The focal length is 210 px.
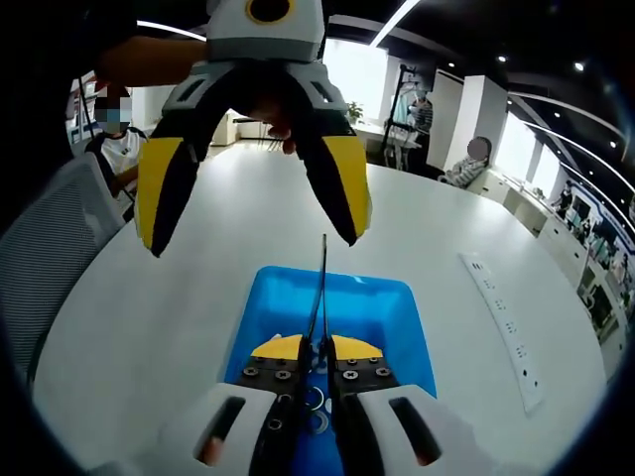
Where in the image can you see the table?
(130, 326)

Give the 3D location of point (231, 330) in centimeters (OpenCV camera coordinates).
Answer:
(-7.5, 7.6, 15.9)

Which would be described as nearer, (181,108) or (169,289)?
(181,108)

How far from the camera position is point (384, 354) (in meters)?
0.16

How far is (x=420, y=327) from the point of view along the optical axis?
0.412ft

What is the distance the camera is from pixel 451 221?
0.40 metres

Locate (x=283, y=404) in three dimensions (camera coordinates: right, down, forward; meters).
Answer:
(-0.011, 0.052, 0.052)

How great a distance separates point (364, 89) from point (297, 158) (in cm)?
355.6

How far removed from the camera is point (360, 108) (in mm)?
2586

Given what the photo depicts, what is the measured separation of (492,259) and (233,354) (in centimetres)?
44.3

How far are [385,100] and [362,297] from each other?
13.404 feet

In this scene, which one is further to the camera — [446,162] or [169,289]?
[446,162]

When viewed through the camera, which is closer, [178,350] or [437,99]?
[178,350]

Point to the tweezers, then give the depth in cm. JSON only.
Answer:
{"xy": [320, 289], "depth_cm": 16.2}

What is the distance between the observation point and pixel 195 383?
11.3cm

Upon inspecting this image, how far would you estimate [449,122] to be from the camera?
3.03 meters

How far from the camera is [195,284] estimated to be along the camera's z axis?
0.625 feet

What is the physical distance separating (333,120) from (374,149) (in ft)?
9.26

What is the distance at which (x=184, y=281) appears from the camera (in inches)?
7.46

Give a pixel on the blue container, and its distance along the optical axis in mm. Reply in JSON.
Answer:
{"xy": [387, 316], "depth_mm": 170}
